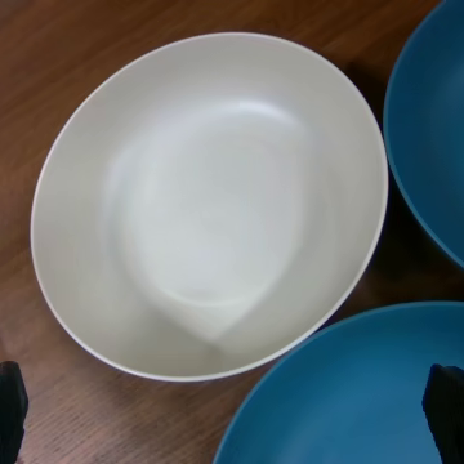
Keeping the white bowl seen at column 212, row 188 where it is, which way must the blue plate seen at column 333, row 410 be moved to reach it, right or left? Format: JSON
Answer:
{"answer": "left"}
Up or down in the image: which way must the white bowl seen at column 212, row 188 move to reach the blue plate seen at column 333, row 410? Format: JSON
Answer:
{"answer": "down"}
Moving forward 3 inches, would the gripper's fingertips go farther than the white bowl seen at column 212, row 188? Format: JSON
Answer:
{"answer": false}
